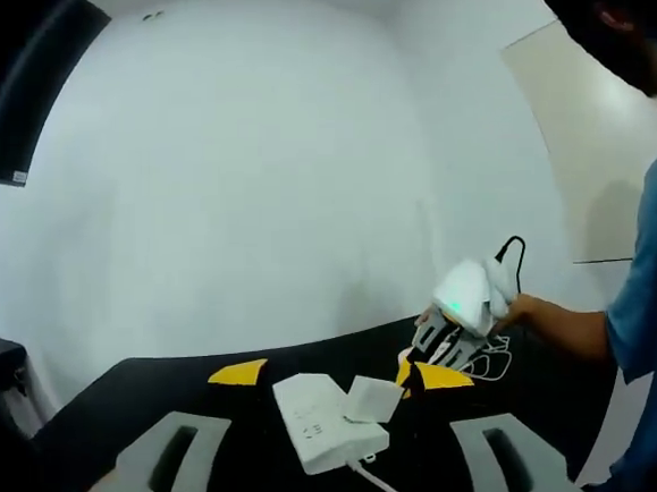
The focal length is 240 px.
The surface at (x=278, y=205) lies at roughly 27.0 inches from the camera.
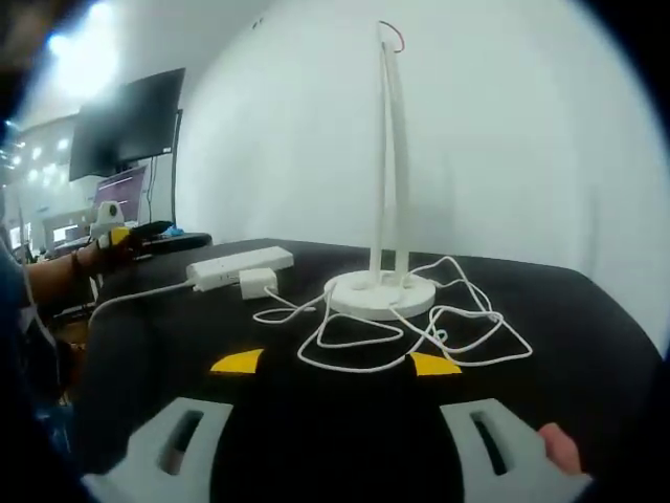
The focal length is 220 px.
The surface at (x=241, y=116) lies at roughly 39.8 inches from the camera.
